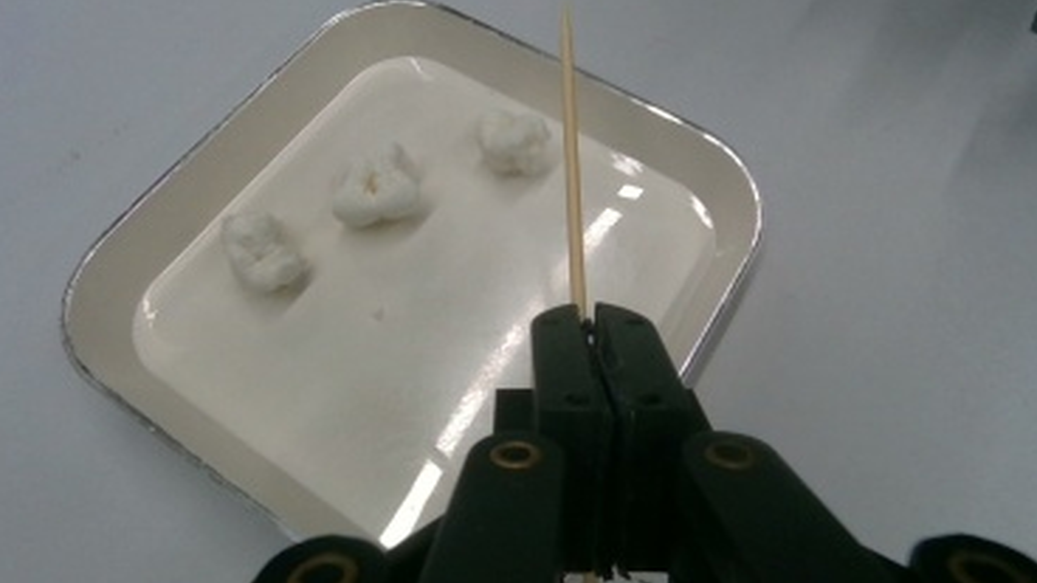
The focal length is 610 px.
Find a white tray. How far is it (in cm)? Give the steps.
Location: (319, 387)
Edges: (204, 462), (519, 44)
Span in the image = √((519 − 204)² + (462 − 44)²) = 523 px
Actual span ≈ 15.0 cm
Depth = focal length × actual span ÷ span in the image = 610 × 15.0 ÷ 523 = 17.5 cm
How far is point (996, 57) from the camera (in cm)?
21.4
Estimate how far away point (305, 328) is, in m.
0.172
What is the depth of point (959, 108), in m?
0.205
